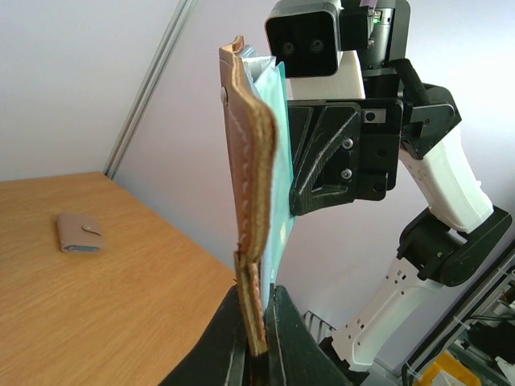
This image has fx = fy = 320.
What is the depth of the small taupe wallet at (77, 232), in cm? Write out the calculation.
Physical span ≈ 7.9 cm
Endpoints: (59, 232), (100, 232)
Apparent span = 100 - 59 = 41 px
Depth = focal length * physical span / apparent span = 320 * 7.9 / 41 = 61.7 cm
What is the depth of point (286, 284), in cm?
88.6
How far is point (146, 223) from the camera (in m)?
0.84
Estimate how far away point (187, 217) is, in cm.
93.5
